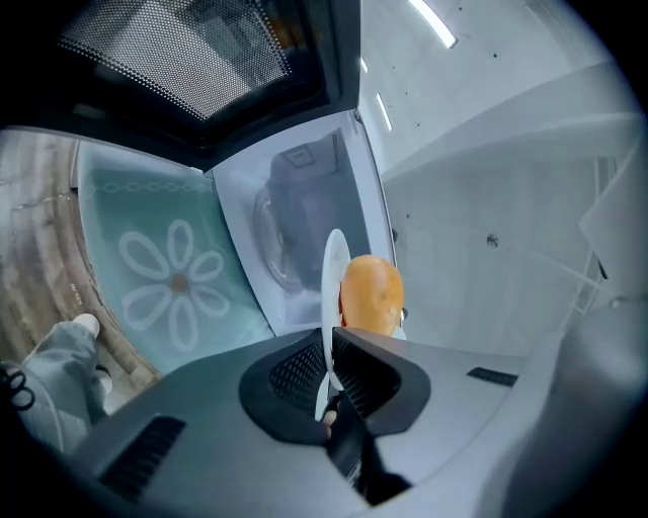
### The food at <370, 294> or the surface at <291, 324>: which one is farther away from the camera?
the surface at <291, 324>

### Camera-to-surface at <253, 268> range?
about 24.8 centimeters

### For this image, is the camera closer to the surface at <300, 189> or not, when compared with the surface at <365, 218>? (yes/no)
no

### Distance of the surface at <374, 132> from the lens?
about 384.8 centimeters

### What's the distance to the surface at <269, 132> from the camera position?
about 16.0 centimeters

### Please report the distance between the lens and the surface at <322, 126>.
about 17.1 centimeters

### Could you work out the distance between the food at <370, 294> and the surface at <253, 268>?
about 20.1 centimeters

